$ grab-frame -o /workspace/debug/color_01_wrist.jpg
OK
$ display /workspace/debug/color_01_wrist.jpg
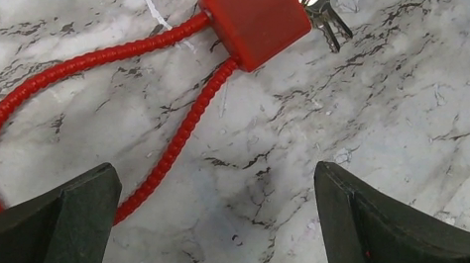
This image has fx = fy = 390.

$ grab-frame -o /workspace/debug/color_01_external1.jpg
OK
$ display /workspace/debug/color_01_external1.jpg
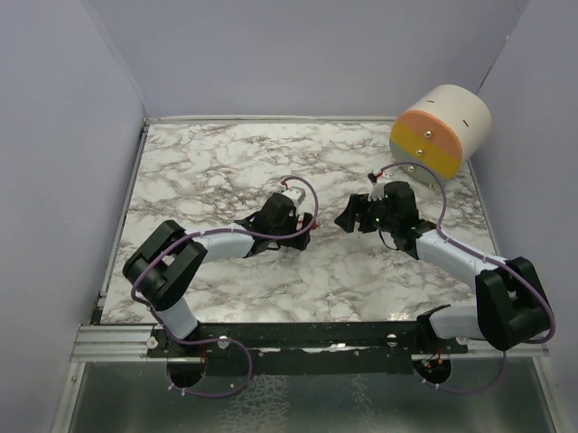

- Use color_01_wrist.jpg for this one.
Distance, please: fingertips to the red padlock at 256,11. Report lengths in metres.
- The red padlock at 256,11 is located 0.061 m from the end effector's fingertips.
